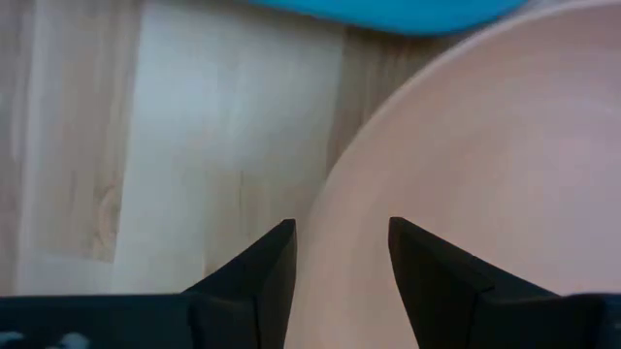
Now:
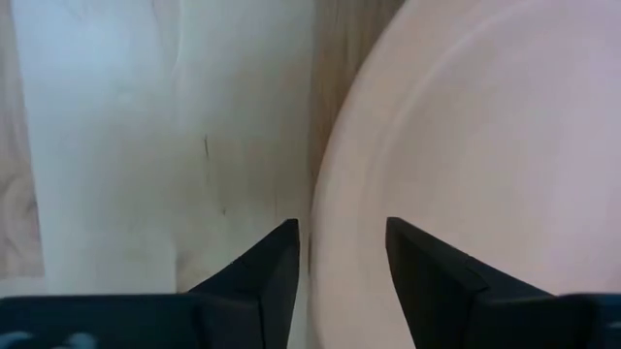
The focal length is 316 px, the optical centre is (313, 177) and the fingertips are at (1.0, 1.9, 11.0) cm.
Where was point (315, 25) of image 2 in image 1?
[336, 93]
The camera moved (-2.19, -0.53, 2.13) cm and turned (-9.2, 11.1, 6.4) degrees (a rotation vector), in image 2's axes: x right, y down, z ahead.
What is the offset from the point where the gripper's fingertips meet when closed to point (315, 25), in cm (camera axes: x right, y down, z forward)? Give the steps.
Match in image 1: (336, 93)
Lens distortion: small
With the camera's turn undone = (336, 93) rotated by (9.2, -11.1, -6.4) degrees = (261, 36)
Parallax in x = 261 - 315 = -54 px
Pixels from centre = 261 - 313 = -52 px
Depth = (focal length × move right - pixels from centre × move ahead) / parallax = (316 × (-2.19) - (-52) × 2.13) / (-54) = (-692.04 - (-110.76)) / (-54) = -581.28 / (-54) = 10.8 cm
Right of the camera = (x - centre x) × depth / focal length = (315 - 313) × 10.8 / 316 = 0.1 cm
Down from the camera = (y - centre y) × depth / focal length = (25 - 177) × 10.8 / 316 = -5.2 cm
Offset = (right, down, depth) - fingertips = (0.1, -5.2, 10.8) - (1.0, 1.9, 11.0) = (-0.9, -7.1, -0.2) cm
Would closing now pinch that exact spot? no
